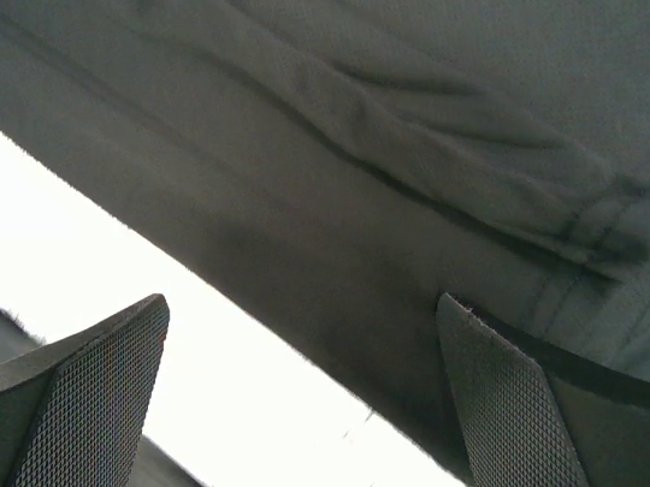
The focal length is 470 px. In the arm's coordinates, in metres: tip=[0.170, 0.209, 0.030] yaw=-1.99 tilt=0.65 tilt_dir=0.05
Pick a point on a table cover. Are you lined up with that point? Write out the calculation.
Table cover: pixel (195, 183)
Going straight down, the gripper lands at: (311, 292)
Offset right in the image ≈ -0.042 m
Offset up in the image ≈ 0.034 m
Image right, in the arm's axes = (cos(yaw), sin(yaw)) = (cos(-1.99), sin(-1.99)) = (-0.407, -0.913)
Image up, in the arm's axes = (-sin(yaw), cos(yaw)) = (0.913, -0.407)
Move = offset right * image right + offset up * image up = -0.042 * (-0.407, -0.913) + 0.034 * (0.913, -0.407) = (0.048, 0.025) m
Target = tip + move = (0.170, 0.209) + (0.048, 0.025) = (0.218, 0.234) m
Length of the move = sqrt(0.048^2 + 0.025^2) = 0.054 m
Lined up (within 0.02 m)? 0.054 >= 0.02, so no
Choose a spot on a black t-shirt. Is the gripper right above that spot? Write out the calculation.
Black t-shirt: pixel (402, 94)
Going straight down, the gripper lands at: (311, 292)
Offset right in the image ≈ 0.026 m
Offset up in the image ≈ 0.063 m
Image right, in the arm's axes = (cos(yaw), sin(yaw)) = (cos(-1.99), sin(-1.99)) = (-0.407, -0.913)
Image up, in the arm's axes = (-sin(yaw), cos(yaw)) = (0.913, -0.407)
Move = offset right * image right + offset up * image up = 0.026 * (-0.407, -0.913) + 0.063 * (0.913, -0.407) = (0.047, -0.049) m
Target = tip + move = (0.170, 0.209) + (0.047, -0.049) = (0.217, 0.160) m
Length of the move = sqrt(0.047^2 + (-0.049)^2) = 0.068 m
Lined up (within 0.02 m)? 0.068 >= 0.02, so no
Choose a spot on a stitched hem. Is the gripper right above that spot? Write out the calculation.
Stitched hem: pixel (597, 300)
Going straight down, the gripper lands at: (311, 292)
Offset right in the image ≈ 0.082 m
Offset up in the image ≈ 0.010 m
Image right, in the arm's axes = (cos(yaw), sin(yaw)) = (cos(-1.99), sin(-1.99)) = (-0.407, -0.913)
Image up, in the arm's axes = (-sin(yaw), cos(yaw)) = (0.913, -0.407)
Move = offset right * image right + offset up * image up = 0.082 * (-0.407, -0.913) + 0.010 * (0.913, -0.407) = (-0.024, -0.079) m
Target = tip + move = (0.170, 0.209) + (-0.024, -0.079) = (0.146, 0.130) m
Length of the move = sqrt((-0.024)^2 + (-0.079)^2) = 0.083 m
Lined up (within 0.02 m)? 0.083 >= 0.02, so no
